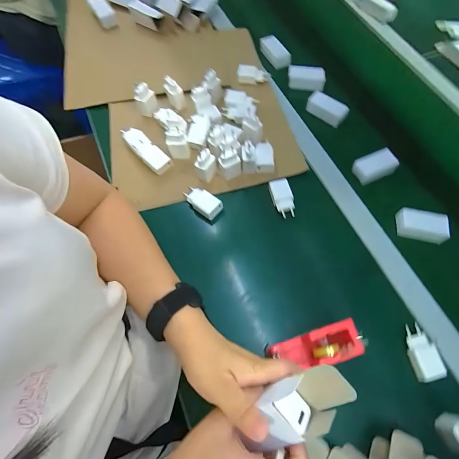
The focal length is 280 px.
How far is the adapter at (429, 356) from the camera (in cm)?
45.0
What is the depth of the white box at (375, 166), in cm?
62.2
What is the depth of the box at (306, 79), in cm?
72.5
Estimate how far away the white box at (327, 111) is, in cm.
67.7
